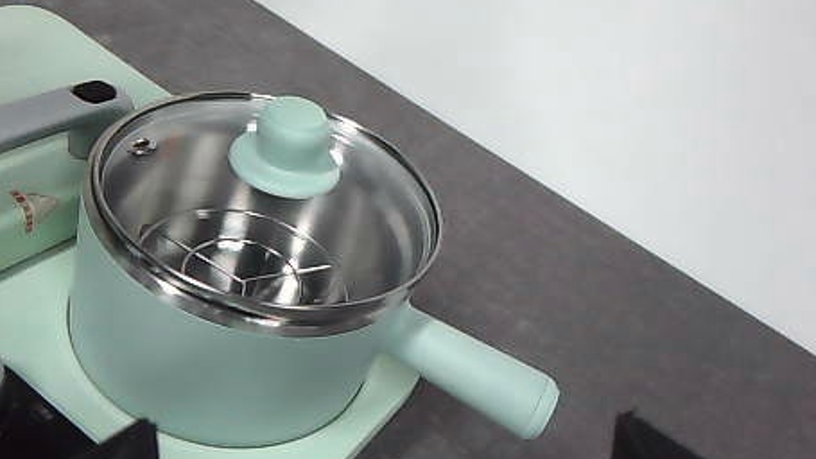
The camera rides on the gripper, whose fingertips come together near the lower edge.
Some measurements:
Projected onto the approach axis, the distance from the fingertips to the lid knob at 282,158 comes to 9.0 in.
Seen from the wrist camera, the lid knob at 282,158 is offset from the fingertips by 1.7 in left.
